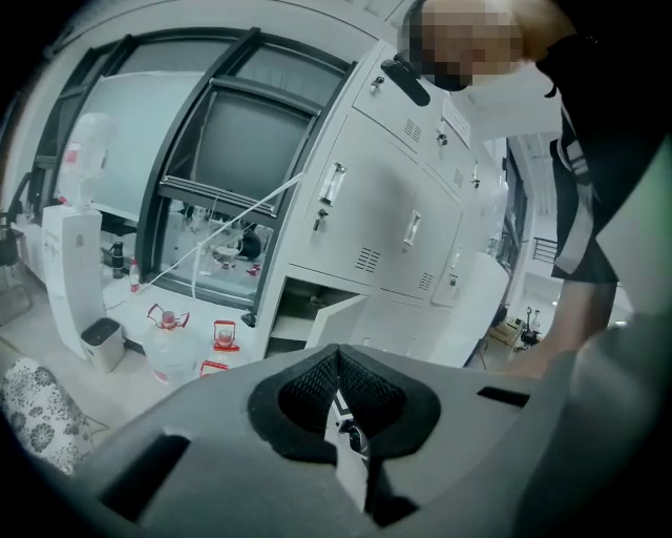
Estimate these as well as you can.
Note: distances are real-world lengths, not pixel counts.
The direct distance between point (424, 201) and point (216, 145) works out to 54.2 inches.
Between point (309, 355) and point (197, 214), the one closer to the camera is point (309, 355).
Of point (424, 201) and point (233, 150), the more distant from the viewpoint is point (233, 150).
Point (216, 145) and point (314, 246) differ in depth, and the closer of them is point (314, 246).
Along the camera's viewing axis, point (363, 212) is 16.0 inches out.
